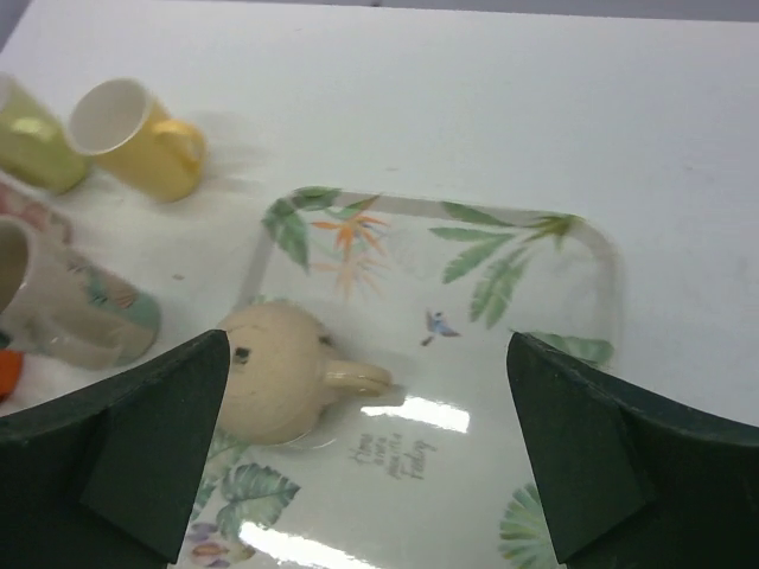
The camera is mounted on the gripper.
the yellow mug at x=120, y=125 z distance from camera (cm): 43.2
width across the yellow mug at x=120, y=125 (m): 0.075
